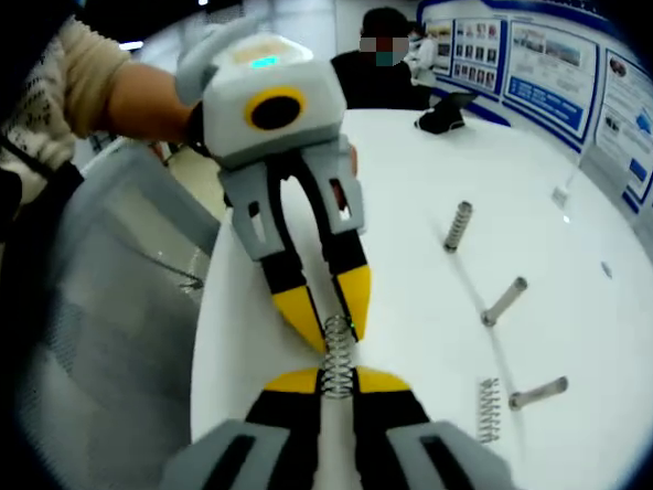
[request] How far into the scene is the spot at pixel 464,119, counting from the camera in centimeters?
[reply] 60.9 centimetres.
[request] Let me know the depth of the spot at pixel 398,174. Use centimeters.
[reply] 32.8 centimetres.
[request] how far is it the spot at pixel 434,199 to the spot at pixel 398,174
Use centimeters.
[reply] 7.3 centimetres.
[request] Depth order question: does the spot at pixel 214,152 come after the spot at pixel 371,206 going away from the camera?
[reply] No.
[request] How far does the spot at pixel 434,199 lie from the point of view of this shot in centimeters?
[reply] 28.2 centimetres.
[request] How distant is the spot at pixel 371,206 from the spot at pixel 533,204 in centimeters?
[reply] 30.0 centimetres.
[request] distance from camera to the spot at pixel 533,204 in centimeters?
[reply] 27.5 centimetres.
[request] How far apart, point to point, are the spot at pixel 464,119 and the spot at pixel 280,350 in centimeters?
[reply] 85.2 centimetres.
